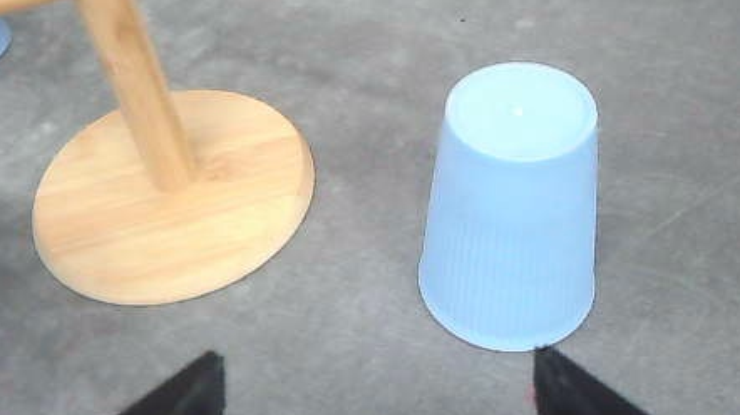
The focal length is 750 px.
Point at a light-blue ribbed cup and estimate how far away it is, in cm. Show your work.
Location: (508, 258)
Edge pixels: (504, 350), (513, 63)
Apparent size = √((513 − 504)² + (350 − 63)²) = 287 px
Actual size ≈ 12.6 cm
Distance from the camera = focal length × actual size ÷ apparent size = 750 × 12.6 ÷ 287 = 32.9 cm
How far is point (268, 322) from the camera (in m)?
0.36
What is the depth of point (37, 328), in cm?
36.3
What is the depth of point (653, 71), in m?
0.46
